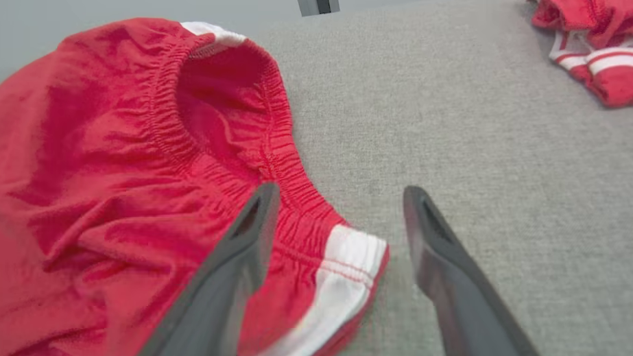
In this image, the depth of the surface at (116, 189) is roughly 6.3 inches.
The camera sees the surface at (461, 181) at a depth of 6.2 inches.
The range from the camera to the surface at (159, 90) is 7.0 inches.
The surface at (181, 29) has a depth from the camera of 7.7 inches.
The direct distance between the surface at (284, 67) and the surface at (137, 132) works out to 5.3 inches.
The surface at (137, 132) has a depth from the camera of 6.8 inches.
